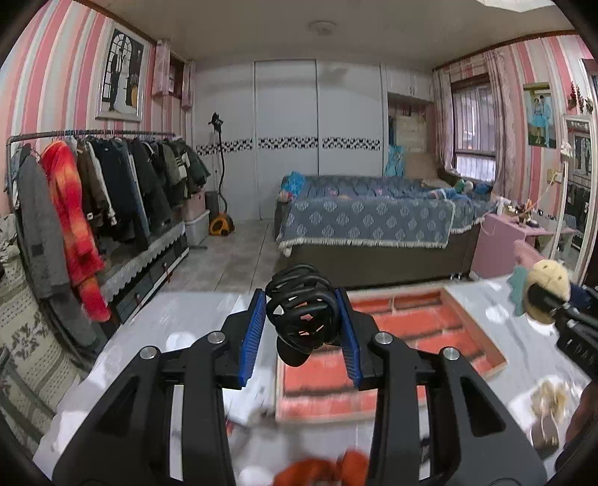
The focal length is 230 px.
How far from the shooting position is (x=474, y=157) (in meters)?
2.489

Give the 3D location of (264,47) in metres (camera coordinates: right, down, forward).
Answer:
(-0.495, -2.778, 2.493)

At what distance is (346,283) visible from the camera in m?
1.696

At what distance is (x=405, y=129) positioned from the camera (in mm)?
3210

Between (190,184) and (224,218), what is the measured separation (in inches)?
36.50

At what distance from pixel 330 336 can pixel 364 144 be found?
3594 mm

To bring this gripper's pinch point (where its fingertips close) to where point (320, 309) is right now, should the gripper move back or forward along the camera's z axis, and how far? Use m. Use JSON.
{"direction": "back", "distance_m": 0.027}

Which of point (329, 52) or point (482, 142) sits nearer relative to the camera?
point (482, 142)

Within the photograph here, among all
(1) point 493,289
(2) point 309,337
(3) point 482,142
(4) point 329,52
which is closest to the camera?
(2) point 309,337

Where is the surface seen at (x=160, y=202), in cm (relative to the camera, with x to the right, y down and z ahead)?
(-102.9, -26.7, 149.3)

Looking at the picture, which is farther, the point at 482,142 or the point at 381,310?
the point at 482,142

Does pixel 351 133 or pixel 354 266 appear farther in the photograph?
pixel 351 133

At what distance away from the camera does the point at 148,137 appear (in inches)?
65.33

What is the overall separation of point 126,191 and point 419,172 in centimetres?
381.0

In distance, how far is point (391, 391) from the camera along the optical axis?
0.162ft

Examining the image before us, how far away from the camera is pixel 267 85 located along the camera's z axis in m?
2.877

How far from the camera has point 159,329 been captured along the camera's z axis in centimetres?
34.2

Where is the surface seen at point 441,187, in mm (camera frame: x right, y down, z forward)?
(1947, -692, 2667)

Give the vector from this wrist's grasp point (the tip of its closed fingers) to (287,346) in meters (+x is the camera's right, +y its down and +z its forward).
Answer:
(-0.006, 0.028, -0.007)

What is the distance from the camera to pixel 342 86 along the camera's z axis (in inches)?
114.12

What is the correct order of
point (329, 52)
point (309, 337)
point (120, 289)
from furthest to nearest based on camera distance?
point (329, 52) → point (120, 289) → point (309, 337)

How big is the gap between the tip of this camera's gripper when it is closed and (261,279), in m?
1.916

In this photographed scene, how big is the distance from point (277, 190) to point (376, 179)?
1.490m

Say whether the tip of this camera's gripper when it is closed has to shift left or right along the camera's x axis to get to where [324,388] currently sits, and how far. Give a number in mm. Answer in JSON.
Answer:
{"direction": "right", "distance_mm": 35}

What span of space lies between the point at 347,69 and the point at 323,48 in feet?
1.638

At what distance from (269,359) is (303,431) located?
128mm

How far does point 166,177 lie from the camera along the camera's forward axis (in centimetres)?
172.2
